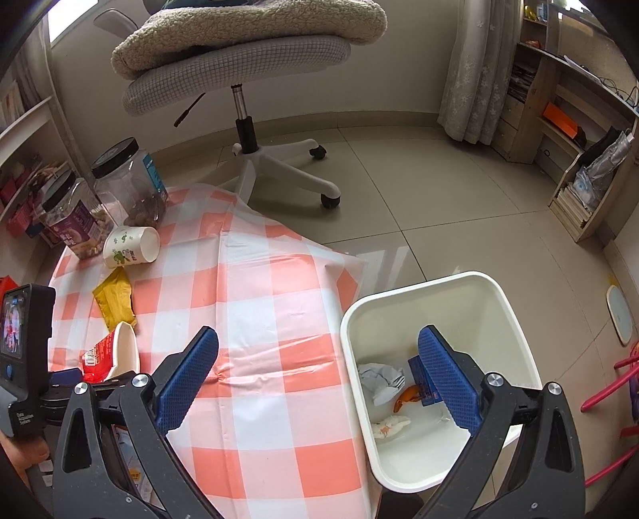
Prompt: In this picture, how far from the camera is point x=203, y=261?
A: 0.31 m
B: 0.65 m
Response: A

Prompt: Give the depth of point x=278, y=96 relative to the camera.
A: 0.53 m
B: 0.30 m
C: 0.96 m
Response: C

Prompt: Estimate the real-world distance between point x=114, y=225 and point x=349, y=72.
A: 0.72 m
B: 1.13 m
Response: B

